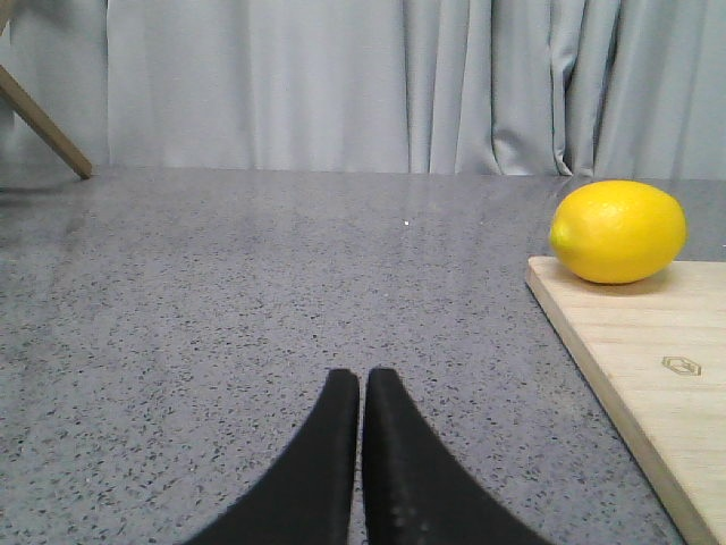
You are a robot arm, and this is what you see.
[request] Guess how far the spot at (674, 160) is from the lens.
Options: 0.224 metres | 0.332 metres | 0.727 metres | 0.492 metres
[reply] 0.727 metres
[request] Let me check the distance from the spot at (148, 233) to the spot at (339, 26).
Options: 0.336 metres | 0.531 metres
[reply] 0.336 metres
[request] If I'm looking through this camera, how far away is the spot at (247, 117)?
Options: 0.694 metres | 0.466 metres | 1.034 metres
[reply] 0.694 metres
